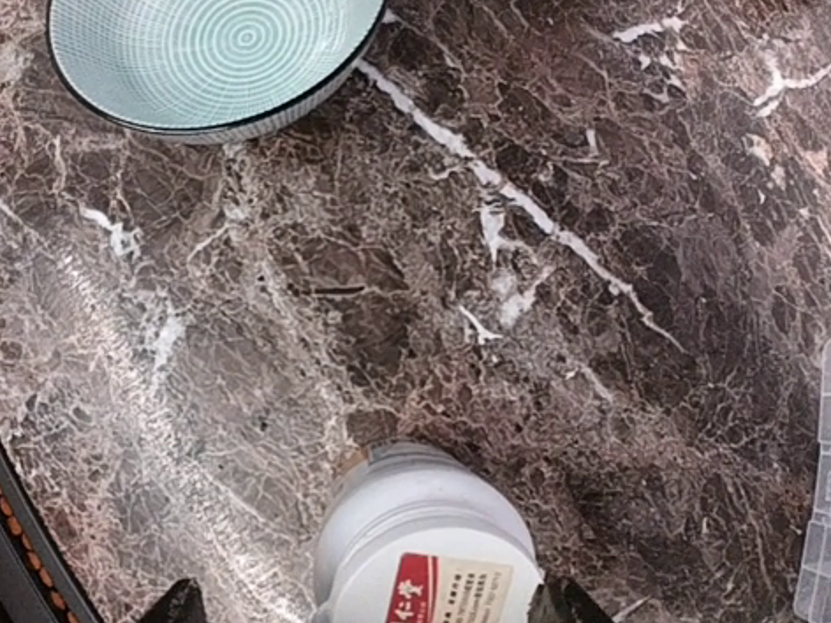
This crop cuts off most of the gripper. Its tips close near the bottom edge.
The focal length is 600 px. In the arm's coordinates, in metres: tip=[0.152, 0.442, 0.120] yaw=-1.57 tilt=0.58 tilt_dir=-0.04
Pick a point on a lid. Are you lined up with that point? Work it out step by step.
Lid: pixel (425, 616)
Where the gripper would land: (373, 610)
Error right in the picture ≈ 0.008 m
Error up in the picture ≈ -0.001 m
Picture right, in the arm's axes = (cos(yaw), sin(yaw)) = (cos(-1.57), sin(-1.57)) = (0.001, -1.000)
Picture up, in the arm's axes = (-sin(yaw), cos(yaw)) = (1.000, 0.001)
Move = error right × picture right + error up × picture up = 0.008 × (0.001, -1.000) + (-0.001) × (1.000, 0.001) = (-0.001, -0.008) m
Target = tip + move = (0.152, 0.442) + (-0.001, -0.008) = (0.151, 0.434) m
Distance to move = √((-0.001)² + (-0.008)²) = 0.008 m
Lined up (within 0.02 m)? 0.008 < 0.02, so yes
